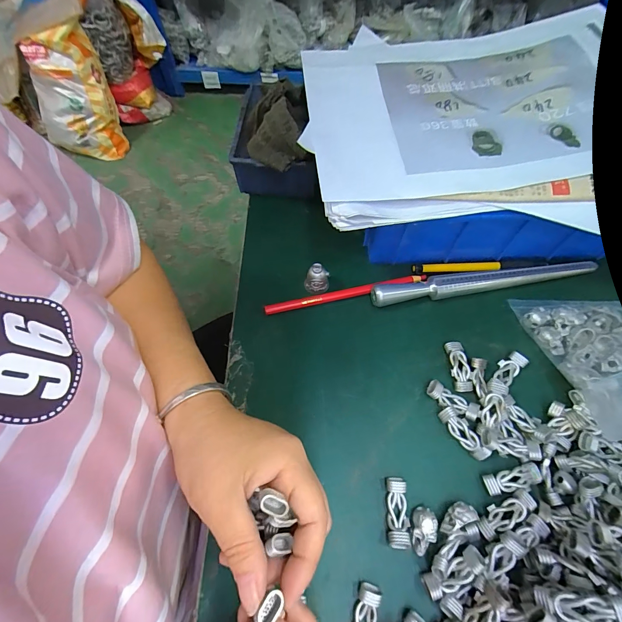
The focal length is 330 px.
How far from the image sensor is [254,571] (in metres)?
0.172

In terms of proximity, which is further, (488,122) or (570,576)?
(488,122)

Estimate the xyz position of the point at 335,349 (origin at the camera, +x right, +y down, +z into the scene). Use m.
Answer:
(0.023, 0.037, 0.319)

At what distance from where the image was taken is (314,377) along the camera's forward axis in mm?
305

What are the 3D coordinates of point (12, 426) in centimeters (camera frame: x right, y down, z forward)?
(-12.3, 4.8, 13.7)

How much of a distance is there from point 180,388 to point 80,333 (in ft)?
0.233

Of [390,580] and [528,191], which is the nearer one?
[390,580]

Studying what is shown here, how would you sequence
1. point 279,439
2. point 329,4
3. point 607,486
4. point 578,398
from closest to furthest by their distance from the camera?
point 279,439 → point 607,486 → point 578,398 → point 329,4

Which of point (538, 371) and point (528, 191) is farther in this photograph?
point (538, 371)

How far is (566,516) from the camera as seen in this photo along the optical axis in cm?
24.6

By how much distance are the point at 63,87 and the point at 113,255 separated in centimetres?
212.8

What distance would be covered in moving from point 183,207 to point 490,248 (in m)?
1.508

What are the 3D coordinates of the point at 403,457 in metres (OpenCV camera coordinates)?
(0.077, 0.121, 0.276)

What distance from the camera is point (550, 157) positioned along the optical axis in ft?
0.910

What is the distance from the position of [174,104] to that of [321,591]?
2.510 metres

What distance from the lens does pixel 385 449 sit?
0.279 metres

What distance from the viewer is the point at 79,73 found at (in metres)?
1.700

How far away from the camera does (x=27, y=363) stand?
0.138 metres

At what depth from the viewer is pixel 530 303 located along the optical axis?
0.333 m

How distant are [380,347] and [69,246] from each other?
25.3 cm

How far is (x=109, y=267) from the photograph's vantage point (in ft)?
0.798

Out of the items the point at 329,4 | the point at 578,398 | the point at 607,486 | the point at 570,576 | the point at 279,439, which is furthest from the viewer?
the point at 329,4

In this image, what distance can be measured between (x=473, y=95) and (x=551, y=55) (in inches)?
3.36
